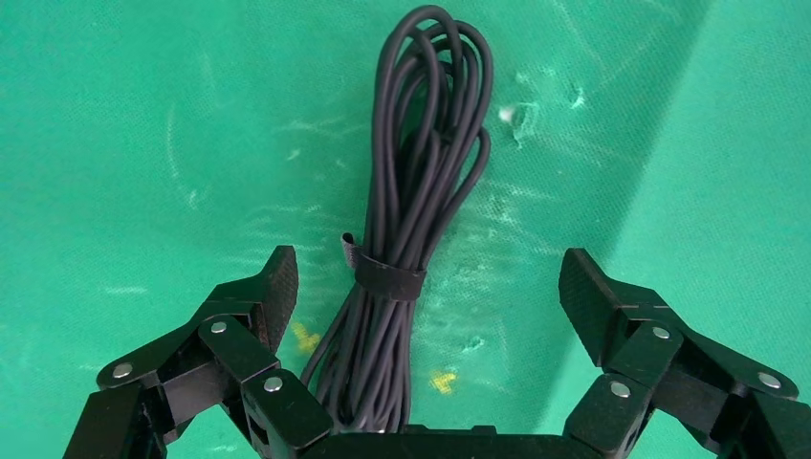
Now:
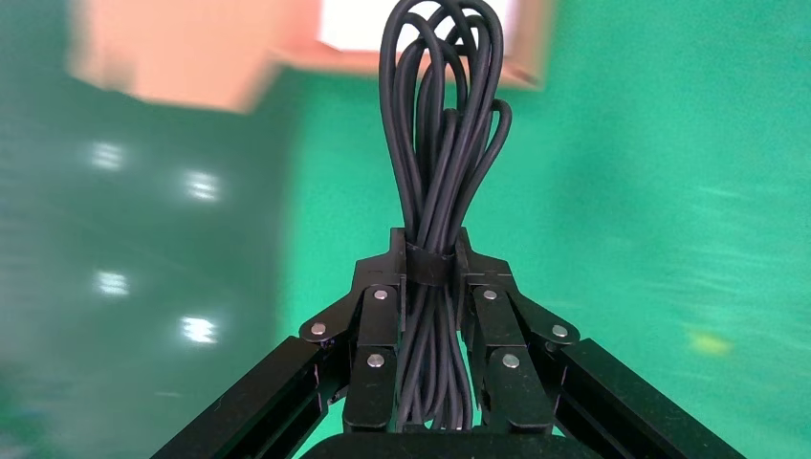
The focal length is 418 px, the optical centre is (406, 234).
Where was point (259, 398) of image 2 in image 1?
on the gripper
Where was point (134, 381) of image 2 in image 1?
out of view
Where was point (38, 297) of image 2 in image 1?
out of view
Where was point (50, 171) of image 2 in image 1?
out of view
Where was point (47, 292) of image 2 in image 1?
out of view
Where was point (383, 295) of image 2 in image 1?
on the gripper
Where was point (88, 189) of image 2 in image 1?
out of view
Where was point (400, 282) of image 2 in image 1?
on the gripper
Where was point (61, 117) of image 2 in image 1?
out of view
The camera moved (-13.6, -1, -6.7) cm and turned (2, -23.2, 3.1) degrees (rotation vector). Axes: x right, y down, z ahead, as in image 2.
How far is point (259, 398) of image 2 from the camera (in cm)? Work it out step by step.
Same point in image 1: it moves with the camera, so can't triangulate
Depth ≈ 8.5 cm
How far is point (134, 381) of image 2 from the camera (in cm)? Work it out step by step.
Same point in image 1: out of view, so can't triangulate
Depth ≈ 52.9 cm
